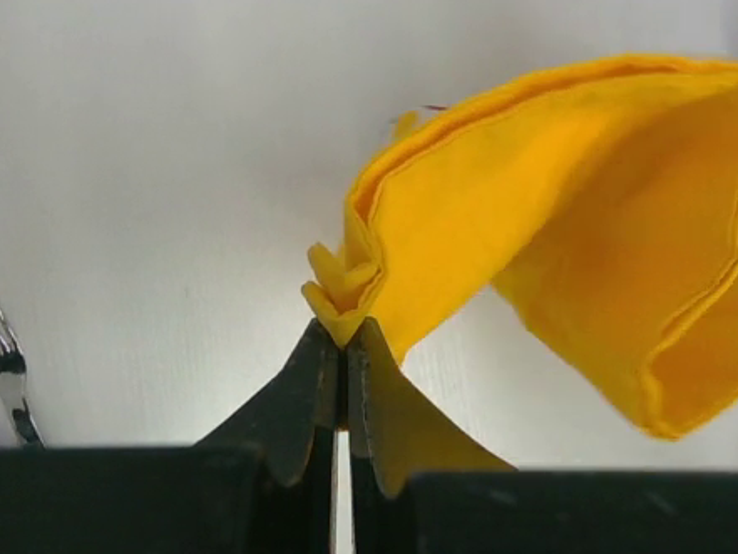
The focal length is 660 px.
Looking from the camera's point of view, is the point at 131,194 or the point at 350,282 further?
the point at 131,194

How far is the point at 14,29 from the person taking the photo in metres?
0.404

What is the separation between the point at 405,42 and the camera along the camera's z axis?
477 mm

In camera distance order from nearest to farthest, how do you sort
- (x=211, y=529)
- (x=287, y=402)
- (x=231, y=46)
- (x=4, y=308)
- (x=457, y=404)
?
(x=211, y=529) < (x=287, y=402) < (x=4, y=308) < (x=231, y=46) < (x=457, y=404)

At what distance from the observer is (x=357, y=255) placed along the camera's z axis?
0.464 ft

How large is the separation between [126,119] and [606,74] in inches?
13.80

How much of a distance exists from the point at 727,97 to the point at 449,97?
1.103 feet

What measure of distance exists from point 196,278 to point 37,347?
0.353 ft

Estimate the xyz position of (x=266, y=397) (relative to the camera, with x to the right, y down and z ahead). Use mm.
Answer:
(-15, 18, 96)

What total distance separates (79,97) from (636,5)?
0.439 meters

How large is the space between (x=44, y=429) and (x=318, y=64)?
304 mm

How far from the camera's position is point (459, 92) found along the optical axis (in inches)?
19.18

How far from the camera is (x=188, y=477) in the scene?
33mm

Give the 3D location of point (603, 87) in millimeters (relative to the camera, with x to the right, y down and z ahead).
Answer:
(55, -45, 155)

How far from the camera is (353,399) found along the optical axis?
9.7 cm

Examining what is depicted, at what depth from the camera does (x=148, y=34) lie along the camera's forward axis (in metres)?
0.426

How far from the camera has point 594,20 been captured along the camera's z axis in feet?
1.710

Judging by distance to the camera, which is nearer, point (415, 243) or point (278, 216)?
point (415, 243)

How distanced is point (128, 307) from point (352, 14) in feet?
0.853

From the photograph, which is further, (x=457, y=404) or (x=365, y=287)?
(x=457, y=404)

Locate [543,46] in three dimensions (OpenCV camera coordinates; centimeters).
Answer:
(13.6, -18.1, 50.8)

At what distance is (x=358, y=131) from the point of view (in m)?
0.466

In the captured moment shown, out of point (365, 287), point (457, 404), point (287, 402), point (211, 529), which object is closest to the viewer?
point (211, 529)
